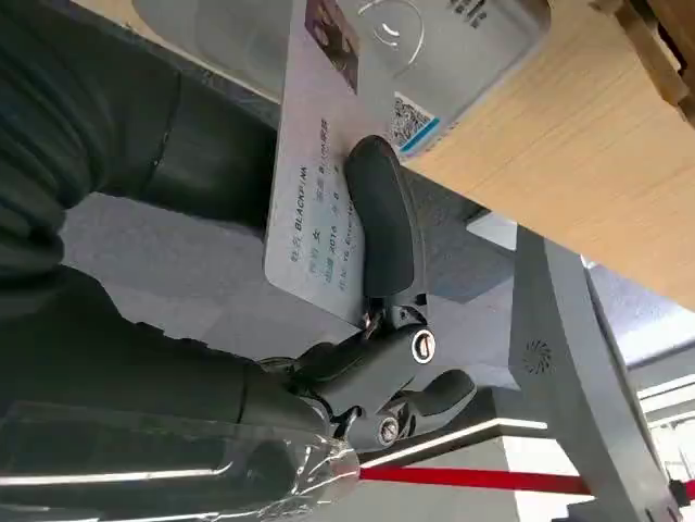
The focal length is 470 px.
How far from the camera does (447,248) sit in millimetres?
1781

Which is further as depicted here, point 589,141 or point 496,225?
point 496,225

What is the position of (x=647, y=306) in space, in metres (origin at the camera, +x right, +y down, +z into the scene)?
(1.712, 0.257, 2.515)

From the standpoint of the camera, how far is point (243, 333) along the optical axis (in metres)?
2.323

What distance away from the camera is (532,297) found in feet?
4.380

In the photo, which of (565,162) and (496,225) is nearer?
(565,162)

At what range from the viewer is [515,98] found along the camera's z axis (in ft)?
0.696

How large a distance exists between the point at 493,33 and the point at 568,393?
3.915 ft

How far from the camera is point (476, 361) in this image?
9.620 ft

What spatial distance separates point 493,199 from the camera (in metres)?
0.278

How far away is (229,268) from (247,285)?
143 millimetres

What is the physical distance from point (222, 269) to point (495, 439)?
7.982ft

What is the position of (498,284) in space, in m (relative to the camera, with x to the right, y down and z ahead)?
(0.688, 0.105, 2.075)

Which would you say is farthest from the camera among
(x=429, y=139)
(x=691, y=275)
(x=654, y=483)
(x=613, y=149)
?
(x=654, y=483)

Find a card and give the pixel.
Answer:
(317, 197)

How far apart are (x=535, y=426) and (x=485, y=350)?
1.112m

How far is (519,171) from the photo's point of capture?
256 mm

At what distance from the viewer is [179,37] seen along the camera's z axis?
0.159 m
